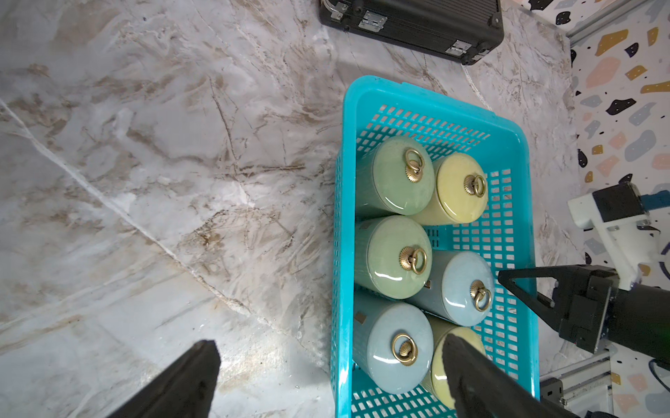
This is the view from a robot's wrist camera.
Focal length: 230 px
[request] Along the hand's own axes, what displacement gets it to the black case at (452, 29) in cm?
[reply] right 17.3 centimeters, up 16.0 centimeters and forward 35.0 centimeters
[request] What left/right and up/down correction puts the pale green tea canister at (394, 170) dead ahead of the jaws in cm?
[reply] right 6.3 centimeters and up 2.0 centimeters
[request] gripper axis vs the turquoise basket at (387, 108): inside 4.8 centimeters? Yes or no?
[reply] no
